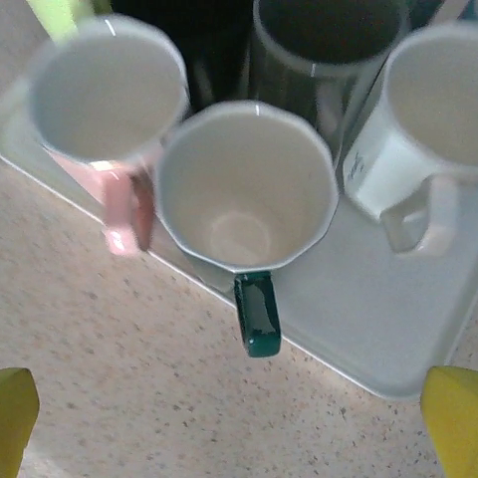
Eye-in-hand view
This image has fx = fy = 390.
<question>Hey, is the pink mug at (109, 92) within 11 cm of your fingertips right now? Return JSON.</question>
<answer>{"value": false}</answer>
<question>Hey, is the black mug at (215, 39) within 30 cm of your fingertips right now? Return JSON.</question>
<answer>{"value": true}</answer>
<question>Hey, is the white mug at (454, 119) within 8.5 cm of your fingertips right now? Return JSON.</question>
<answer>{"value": false}</answer>
